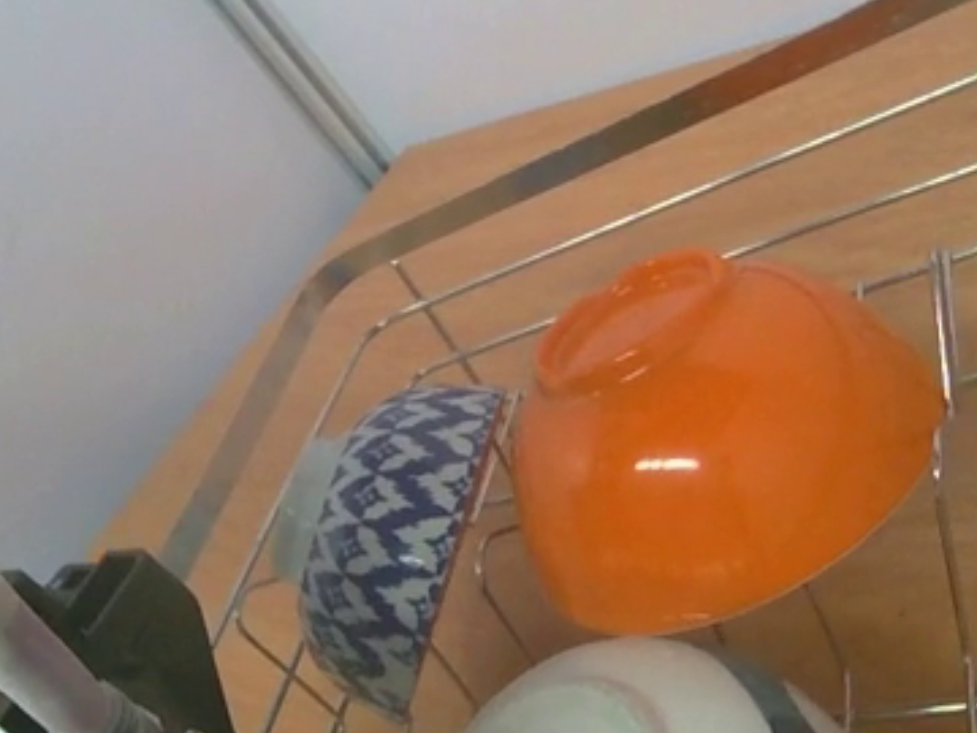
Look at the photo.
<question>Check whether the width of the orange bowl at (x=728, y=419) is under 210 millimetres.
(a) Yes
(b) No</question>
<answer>a</answer>
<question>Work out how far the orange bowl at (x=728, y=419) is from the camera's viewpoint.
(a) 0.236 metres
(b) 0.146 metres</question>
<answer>a</answer>
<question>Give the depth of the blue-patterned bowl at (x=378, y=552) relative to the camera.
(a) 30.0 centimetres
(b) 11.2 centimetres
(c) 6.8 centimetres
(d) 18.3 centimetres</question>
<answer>a</answer>
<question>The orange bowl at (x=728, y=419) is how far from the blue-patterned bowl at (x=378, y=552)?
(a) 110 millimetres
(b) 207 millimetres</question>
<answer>a</answer>
